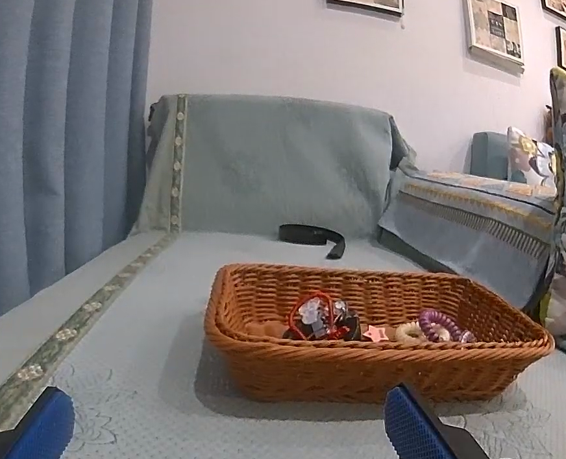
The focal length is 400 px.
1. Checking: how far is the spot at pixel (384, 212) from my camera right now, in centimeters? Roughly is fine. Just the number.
124
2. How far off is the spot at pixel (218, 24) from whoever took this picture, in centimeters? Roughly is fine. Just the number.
133
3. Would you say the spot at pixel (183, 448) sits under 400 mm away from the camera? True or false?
true
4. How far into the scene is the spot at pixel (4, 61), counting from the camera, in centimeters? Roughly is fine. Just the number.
49
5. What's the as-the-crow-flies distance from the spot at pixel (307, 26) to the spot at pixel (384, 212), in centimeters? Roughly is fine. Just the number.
74
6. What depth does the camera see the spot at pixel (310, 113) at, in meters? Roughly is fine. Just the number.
1.27
